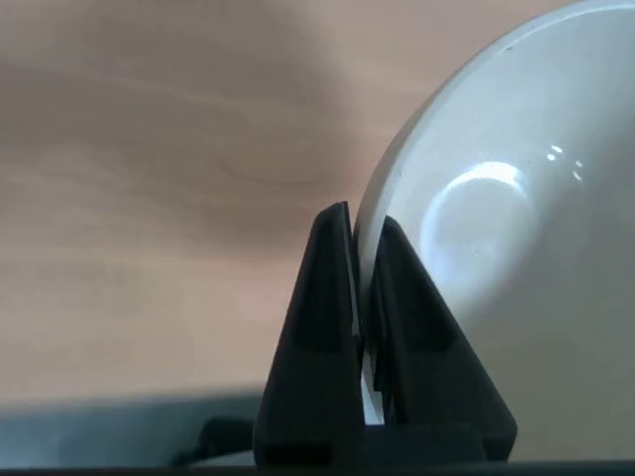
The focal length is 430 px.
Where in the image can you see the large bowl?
(564, 251)

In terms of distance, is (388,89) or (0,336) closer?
(0,336)

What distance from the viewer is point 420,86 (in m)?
0.282

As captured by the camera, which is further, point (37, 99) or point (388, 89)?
point (388, 89)

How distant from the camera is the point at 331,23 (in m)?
0.256

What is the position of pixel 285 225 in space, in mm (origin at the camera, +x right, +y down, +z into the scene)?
(-18, -7, 244)

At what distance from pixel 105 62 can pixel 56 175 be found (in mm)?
59

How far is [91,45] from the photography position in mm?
206

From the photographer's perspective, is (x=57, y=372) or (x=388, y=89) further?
(x=388, y=89)

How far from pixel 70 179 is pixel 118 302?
0.061 meters

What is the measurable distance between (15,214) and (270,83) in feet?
0.462

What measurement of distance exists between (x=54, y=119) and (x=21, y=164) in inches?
0.99

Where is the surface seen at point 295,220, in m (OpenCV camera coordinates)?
(-0.012, -0.010, 0.247)

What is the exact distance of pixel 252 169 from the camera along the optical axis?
0.238 meters

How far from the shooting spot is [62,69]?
0.659 ft

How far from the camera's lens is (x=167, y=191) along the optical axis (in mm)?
218

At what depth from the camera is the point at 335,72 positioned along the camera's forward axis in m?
0.257

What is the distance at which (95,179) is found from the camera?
0.205 meters
